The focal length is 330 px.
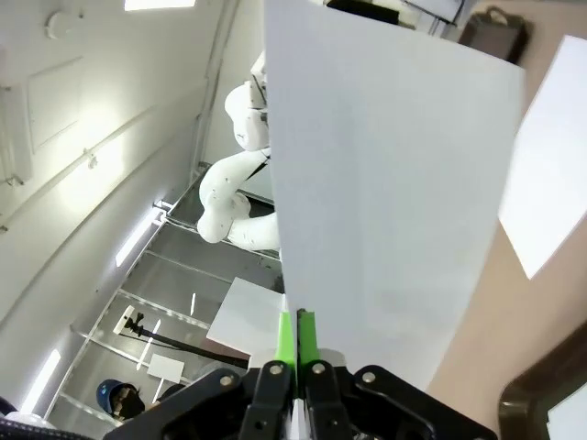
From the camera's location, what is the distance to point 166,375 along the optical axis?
2.95m

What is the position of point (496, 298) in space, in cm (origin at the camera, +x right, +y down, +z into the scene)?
(26.3, 8.7, 37.1)

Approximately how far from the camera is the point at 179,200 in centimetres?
477.4

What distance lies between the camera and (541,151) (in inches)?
13.75

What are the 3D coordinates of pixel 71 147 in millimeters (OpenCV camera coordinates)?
(-1639, -625, 2001)

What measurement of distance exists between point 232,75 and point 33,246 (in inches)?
143.02

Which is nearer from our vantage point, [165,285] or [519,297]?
[519,297]

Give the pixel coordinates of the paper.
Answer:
[384, 182]

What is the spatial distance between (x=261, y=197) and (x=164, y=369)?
324.5 centimetres

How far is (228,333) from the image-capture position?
1.09 m

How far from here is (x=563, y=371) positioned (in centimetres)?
21.5

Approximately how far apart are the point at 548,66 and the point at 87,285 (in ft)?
12.05

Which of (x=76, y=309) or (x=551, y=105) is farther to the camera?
(x=76, y=309)

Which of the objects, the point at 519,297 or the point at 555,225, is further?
the point at 519,297

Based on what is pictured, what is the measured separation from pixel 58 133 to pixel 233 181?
169.3cm

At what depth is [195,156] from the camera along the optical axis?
502.6 cm

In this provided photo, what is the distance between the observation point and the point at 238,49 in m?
4.13

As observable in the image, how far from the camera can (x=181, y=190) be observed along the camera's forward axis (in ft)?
16.63
